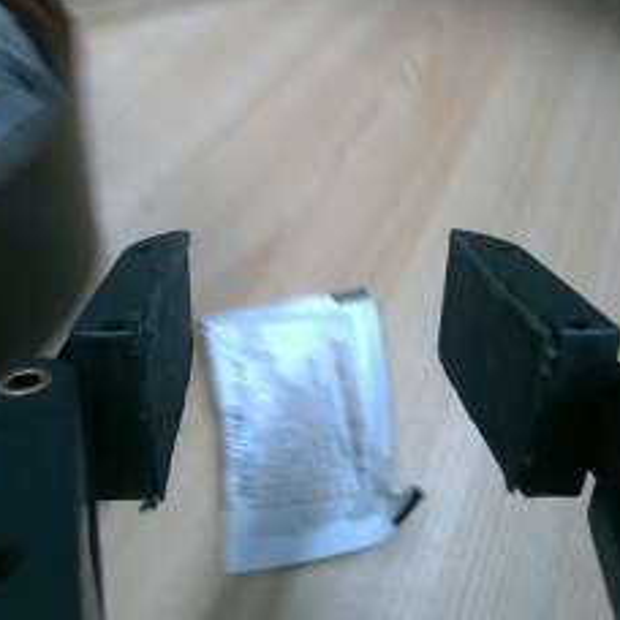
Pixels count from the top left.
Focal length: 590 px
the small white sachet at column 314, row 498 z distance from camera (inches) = 5
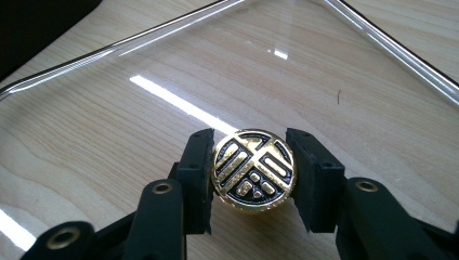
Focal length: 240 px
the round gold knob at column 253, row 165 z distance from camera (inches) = 3
